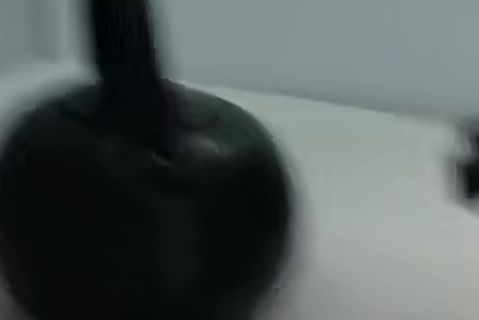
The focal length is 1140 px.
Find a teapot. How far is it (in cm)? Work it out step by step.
Position in the image: (137, 216)
Edges: (32, 106), (290, 230)
Size in the image = √((290 - 32)² + (230 - 106)²) = 286 px
True size ≈ 11.2 cm
Depth = focal length × true size / size in the image = 1140 × 11.2 / 286 = 44.6 cm
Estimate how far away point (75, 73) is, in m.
0.911
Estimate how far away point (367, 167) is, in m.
0.706
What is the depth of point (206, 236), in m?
0.416
